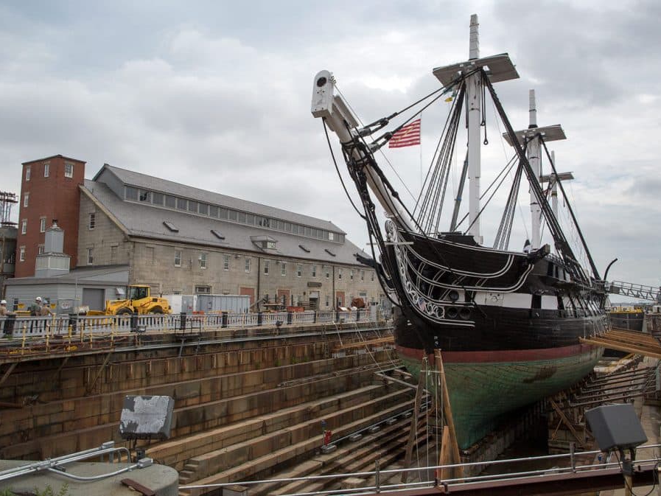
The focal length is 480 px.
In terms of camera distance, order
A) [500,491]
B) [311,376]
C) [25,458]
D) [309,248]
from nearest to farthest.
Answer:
[500,491] < [25,458] < [311,376] < [309,248]

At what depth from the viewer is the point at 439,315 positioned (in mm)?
16528

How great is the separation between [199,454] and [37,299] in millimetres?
10792

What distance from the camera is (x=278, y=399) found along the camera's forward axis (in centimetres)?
2021

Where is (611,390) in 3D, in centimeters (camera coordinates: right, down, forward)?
(1411, 715, 2427)

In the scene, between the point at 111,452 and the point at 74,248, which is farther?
the point at 74,248

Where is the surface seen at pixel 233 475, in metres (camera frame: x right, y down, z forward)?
(-2.92, 6.90, 14.64)

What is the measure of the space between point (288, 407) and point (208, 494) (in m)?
6.98

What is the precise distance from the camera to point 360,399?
23.6 metres

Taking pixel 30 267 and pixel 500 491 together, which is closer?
pixel 500 491

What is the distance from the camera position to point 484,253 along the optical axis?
663 inches

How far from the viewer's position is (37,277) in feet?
92.4

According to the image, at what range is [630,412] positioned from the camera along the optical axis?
4.79 meters

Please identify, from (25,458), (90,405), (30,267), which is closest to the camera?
(25,458)

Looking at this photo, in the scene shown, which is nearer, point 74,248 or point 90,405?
point 90,405

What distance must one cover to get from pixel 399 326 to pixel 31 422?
1228 cm

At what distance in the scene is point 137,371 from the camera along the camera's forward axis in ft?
53.4

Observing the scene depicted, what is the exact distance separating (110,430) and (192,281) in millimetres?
21581

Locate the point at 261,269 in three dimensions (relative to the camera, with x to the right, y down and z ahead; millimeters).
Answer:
(-5941, 1835, 41505)

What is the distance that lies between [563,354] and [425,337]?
7121mm

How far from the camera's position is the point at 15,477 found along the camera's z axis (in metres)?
4.94

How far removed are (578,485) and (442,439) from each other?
8539 millimetres

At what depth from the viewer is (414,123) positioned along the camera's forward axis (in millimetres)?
17029
